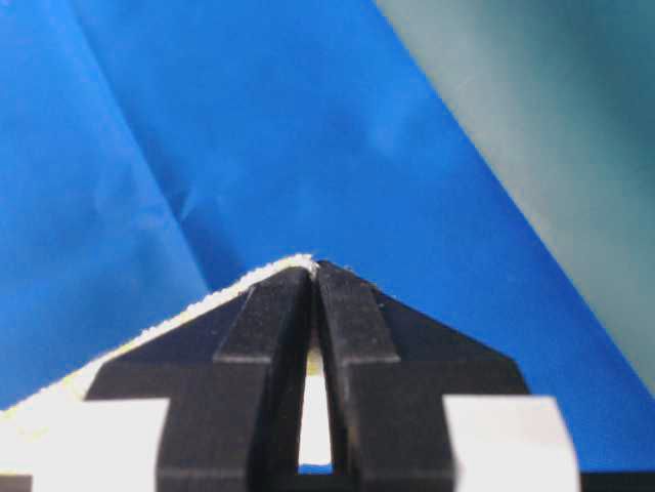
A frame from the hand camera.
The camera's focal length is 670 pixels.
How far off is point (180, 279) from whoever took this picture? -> 311mm
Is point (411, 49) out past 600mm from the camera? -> no
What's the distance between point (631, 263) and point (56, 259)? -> 268mm
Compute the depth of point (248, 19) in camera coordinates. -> 364mm
